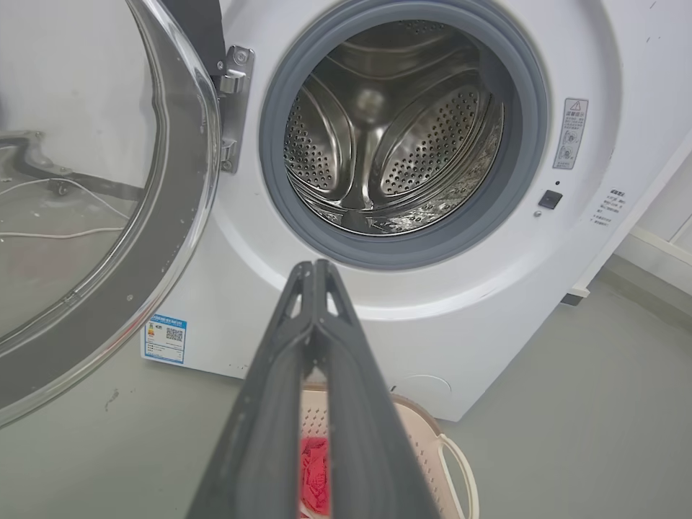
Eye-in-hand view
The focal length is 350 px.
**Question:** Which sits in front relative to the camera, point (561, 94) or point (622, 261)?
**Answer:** It looks like point (561, 94) is nearer.

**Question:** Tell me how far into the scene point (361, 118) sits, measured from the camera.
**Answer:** I'd say 77.0 centimetres.

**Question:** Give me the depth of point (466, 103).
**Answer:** 75.0 centimetres from the camera.

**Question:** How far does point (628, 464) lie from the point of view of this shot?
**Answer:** That's 78.3 centimetres.

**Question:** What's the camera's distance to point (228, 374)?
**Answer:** Close to 62.4 centimetres.

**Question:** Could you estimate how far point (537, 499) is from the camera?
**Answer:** Roughly 65.6 centimetres.

